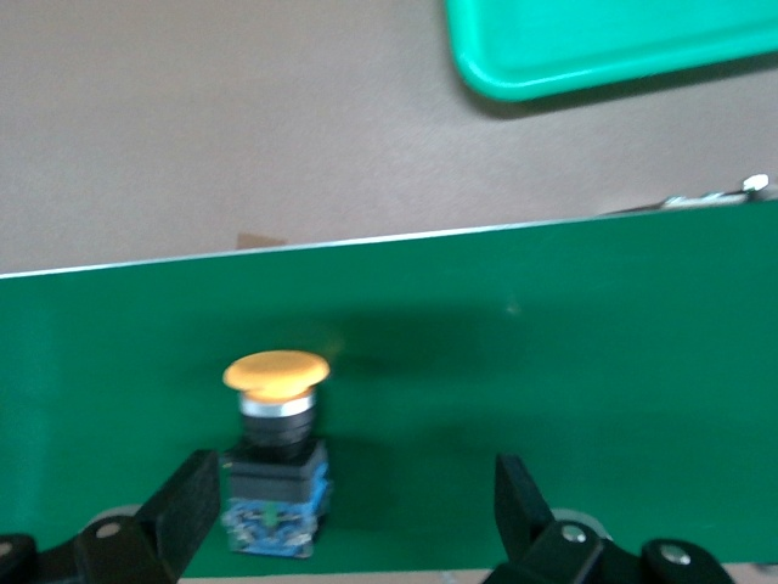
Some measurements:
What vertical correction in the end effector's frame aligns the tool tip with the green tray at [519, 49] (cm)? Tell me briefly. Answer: You'd move 17.7 cm up.
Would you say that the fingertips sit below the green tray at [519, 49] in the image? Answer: Yes.
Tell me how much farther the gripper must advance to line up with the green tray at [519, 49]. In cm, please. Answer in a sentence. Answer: Counting only the direction the gripper points, the green tray at [519, 49] is ahead of the jaw tips by 10.2 cm.
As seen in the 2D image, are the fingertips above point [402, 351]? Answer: No.
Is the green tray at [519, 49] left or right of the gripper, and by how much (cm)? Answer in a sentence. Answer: I need to move sideways to line up with the green tray at [519, 49], and the move is 7.9 cm right.
